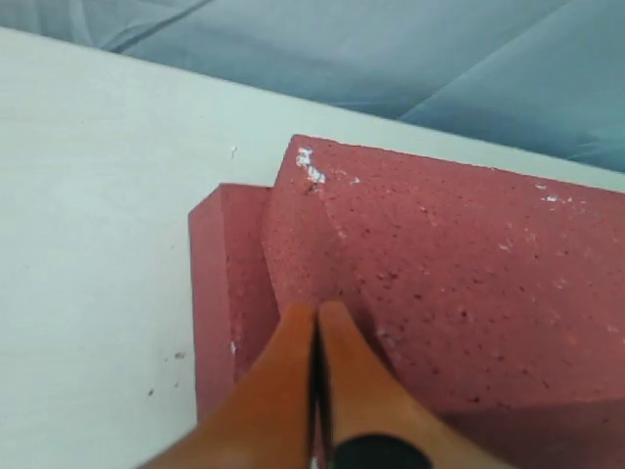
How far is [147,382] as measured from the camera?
8.46 inches

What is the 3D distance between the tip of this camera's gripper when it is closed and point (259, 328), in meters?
0.08

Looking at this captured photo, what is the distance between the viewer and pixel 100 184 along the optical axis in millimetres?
229

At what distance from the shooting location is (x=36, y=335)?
19.8 cm

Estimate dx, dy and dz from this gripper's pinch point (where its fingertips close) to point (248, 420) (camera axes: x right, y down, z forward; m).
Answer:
(-0.011, -0.002, -0.050)

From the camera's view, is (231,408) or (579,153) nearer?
(231,408)

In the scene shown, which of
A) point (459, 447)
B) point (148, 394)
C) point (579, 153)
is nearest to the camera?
point (459, 447)

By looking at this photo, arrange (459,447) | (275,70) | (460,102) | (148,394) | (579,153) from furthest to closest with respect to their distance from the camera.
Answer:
(579,153) > (460,102) > (275,70) > (148,394) > (459,447)

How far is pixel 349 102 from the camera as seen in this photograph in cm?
38.5

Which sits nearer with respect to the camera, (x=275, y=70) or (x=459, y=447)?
(x=459, y=447)

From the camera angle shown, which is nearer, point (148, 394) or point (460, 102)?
point (148, 394)

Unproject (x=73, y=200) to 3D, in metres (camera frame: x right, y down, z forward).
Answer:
(-0.108, -0.005, 0.221)

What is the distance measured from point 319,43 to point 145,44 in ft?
0.36

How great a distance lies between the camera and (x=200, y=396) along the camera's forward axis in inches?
8.50

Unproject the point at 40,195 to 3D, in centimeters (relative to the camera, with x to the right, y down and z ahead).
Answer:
(-11.9, -0.7, 21.4)

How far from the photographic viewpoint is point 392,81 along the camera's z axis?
0.37 m

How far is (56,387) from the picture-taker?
0.645 feet

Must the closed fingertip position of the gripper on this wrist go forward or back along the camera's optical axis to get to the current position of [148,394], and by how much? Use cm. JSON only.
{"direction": "forward", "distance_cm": 9.5}

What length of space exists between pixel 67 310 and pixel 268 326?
8.6cm

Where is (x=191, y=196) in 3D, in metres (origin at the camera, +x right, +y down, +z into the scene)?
(-0.062, -0.008, 0.252)

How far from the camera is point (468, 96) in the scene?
0.40 metres

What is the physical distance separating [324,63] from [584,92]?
0.781 ft

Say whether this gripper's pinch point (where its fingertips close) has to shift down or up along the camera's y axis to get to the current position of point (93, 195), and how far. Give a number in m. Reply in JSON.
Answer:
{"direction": "up", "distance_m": 0.040}

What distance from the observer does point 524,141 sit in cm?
48.7

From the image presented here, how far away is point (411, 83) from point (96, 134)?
0.24 metres

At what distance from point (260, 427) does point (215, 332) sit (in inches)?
5.60

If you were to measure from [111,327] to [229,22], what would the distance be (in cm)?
18.8
